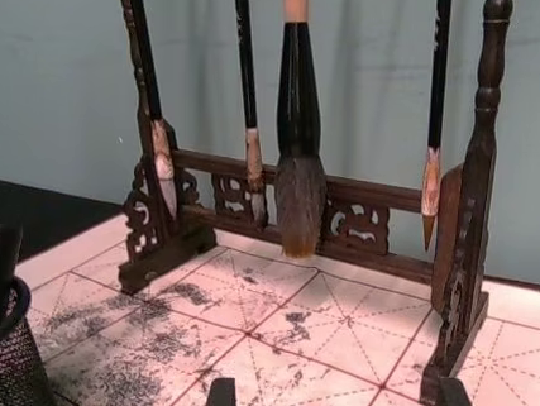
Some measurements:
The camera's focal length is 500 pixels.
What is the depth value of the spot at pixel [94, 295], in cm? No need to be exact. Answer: 41
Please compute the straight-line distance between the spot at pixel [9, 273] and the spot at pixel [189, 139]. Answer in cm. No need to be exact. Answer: 31
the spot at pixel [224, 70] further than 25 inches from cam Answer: Nope
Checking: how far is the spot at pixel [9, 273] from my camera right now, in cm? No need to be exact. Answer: 24
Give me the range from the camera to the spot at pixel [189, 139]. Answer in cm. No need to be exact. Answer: 53
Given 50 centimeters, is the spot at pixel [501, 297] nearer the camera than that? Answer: Yep
